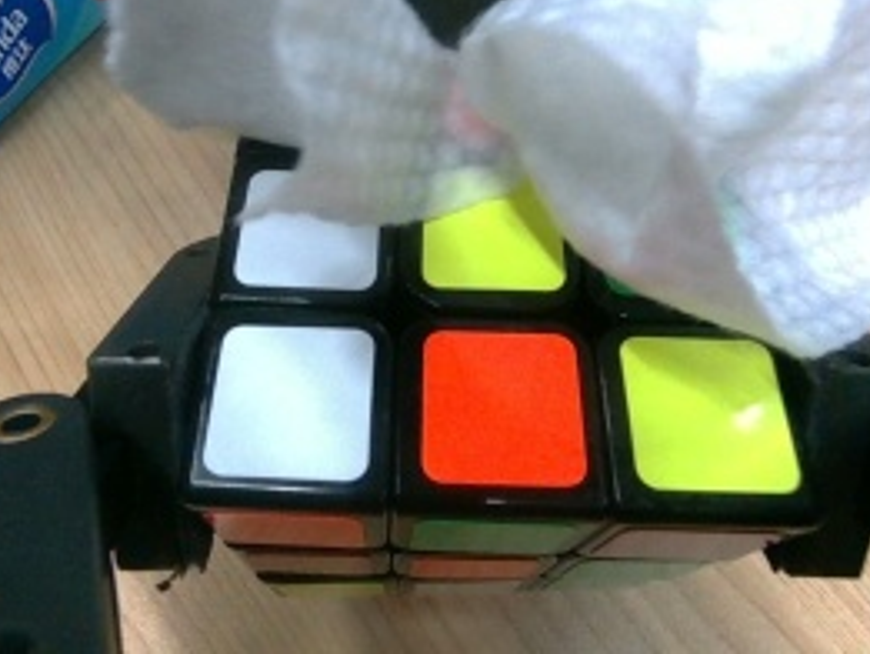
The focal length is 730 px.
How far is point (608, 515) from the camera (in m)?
0.066
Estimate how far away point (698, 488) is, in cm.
6.8
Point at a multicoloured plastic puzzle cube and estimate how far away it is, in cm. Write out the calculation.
Location: (501, 405)
Opposite edges: (201, 357), (810, 454)
Apparent size = sqrt((810 - 201)^2 + (454 - 357)^2) = 617 px
Real size: about 6.1 cm
Depth = focal length * real size / apparent size = 730 * 6.1 / 617 = 7.2 cm
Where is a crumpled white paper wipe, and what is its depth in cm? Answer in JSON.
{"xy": [698, 125], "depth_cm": 6.3}
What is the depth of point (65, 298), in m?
0.168
